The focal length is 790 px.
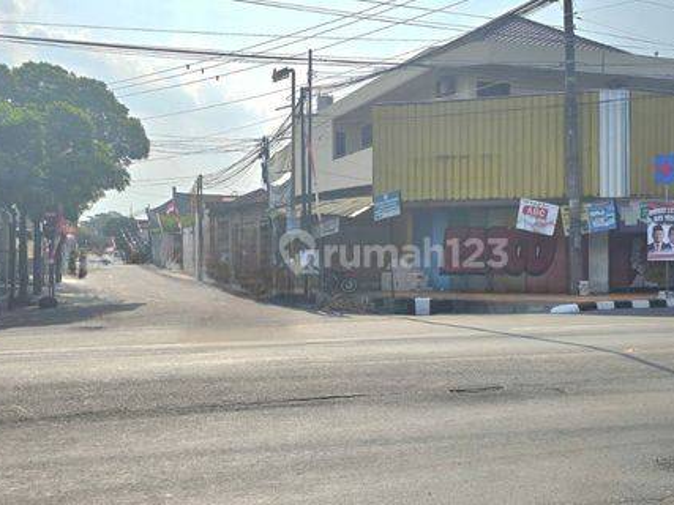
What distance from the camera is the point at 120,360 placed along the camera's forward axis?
9.97 metres

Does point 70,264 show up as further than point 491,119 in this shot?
Yes

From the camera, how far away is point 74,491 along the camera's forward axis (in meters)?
4.86

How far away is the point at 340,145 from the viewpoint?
116 feet

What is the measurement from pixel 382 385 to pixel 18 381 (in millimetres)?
3792

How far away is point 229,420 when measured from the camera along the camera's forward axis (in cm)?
663

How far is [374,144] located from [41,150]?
9857 mm

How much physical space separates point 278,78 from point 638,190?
12.5 meters

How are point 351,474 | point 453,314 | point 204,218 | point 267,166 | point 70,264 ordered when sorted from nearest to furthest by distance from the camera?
point 351,474 → point 453,314 → point 267,166 → point 204,218 → point 70,264

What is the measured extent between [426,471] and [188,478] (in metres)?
1.54

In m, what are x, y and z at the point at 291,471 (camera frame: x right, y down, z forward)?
(-0.30, 1.44, 5.20)

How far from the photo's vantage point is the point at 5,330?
51.2 ft

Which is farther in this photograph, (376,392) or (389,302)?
(389,302)

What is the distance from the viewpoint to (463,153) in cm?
2428

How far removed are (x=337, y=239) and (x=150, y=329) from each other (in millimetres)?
12940

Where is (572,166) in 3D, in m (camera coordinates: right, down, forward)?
(6.36, -2.33, 20.86)

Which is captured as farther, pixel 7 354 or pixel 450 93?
pixel 450 93

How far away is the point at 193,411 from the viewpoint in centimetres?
698

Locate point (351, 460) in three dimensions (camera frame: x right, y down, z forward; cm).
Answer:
(10, 144, 545)

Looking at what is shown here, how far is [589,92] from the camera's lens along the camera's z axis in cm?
2314

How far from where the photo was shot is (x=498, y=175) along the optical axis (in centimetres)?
2391

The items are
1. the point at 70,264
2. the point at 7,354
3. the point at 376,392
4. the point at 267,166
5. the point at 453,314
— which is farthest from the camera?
the point at 70,264

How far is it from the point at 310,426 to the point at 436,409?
124 centimetres
